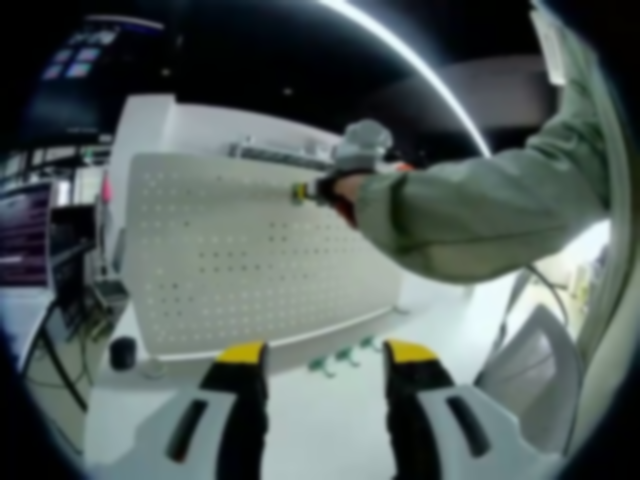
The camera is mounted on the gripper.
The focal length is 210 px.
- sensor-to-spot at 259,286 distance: 379 millimeters.
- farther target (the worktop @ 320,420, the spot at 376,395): The spot at 376,395.
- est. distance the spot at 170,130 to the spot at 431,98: 3513 millimeters.
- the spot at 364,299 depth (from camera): 557 millimeters.
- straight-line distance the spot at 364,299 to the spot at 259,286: 301 millimeters.
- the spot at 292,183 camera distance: 388 millimeters.
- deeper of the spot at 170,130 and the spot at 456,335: The spot at 170,130.
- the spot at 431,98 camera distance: 2154 millimeters.
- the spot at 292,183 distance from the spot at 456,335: 553 millimeters.
